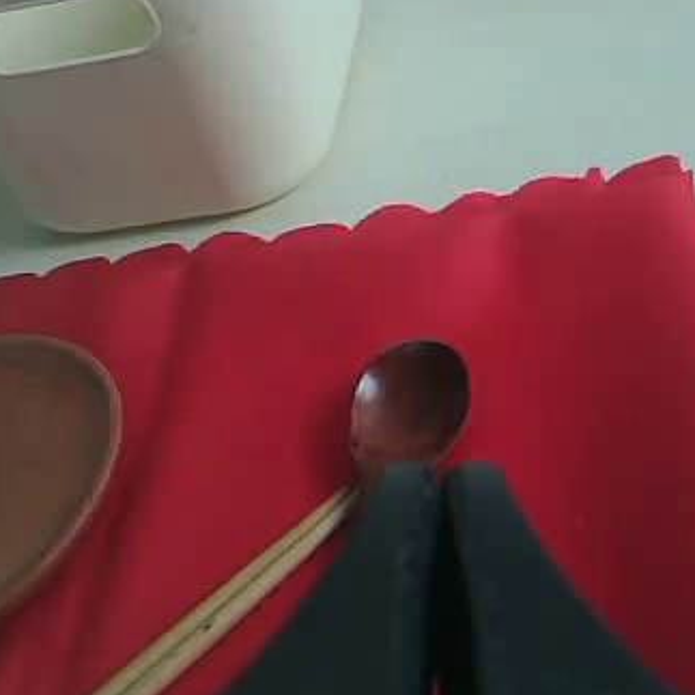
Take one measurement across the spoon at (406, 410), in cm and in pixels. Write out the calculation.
Real size ≈ 4.0 cm
Endpoints: (349, 410), (470, 410)
Apparent size = 470 − 349 = 121 px
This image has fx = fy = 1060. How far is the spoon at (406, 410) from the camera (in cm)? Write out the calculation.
Depth = focal length × real size / apparent size = 1060 × 4.0 / 121 = 35.0 cm
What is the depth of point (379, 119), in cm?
52.4
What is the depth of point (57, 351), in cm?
40.8
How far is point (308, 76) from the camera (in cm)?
48.3
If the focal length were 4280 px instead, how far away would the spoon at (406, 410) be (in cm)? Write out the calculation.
Depth = focal length × real size / apparent size = 4280 × 4.0 / 121 = 141.5 cm
